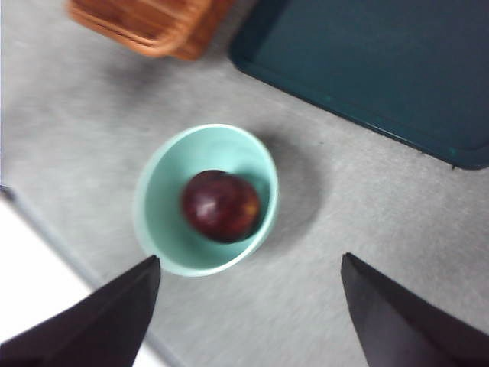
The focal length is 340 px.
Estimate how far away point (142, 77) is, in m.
0.407
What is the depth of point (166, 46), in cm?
32.3
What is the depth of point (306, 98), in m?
0.317
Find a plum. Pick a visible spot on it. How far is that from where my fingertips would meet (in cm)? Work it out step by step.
Where the fingertips would meet: pixel (253, 265), depth: about 12.3 cm
Plum: pixel (221, 206), depth: about 25.9 cm
Forward = object depth - fingertip depth = 25.9 - 12.3 = 13.6 cm
Right of the fingertips: about -2.3 cm
Down from the fingertips: about -1.1 cm
Total distance = sqrt(forward^2 + right^2 + down^2) = sqrt(13.6^2 + (-2.3)^2 + (-1.1)^2) = 13.8 cm
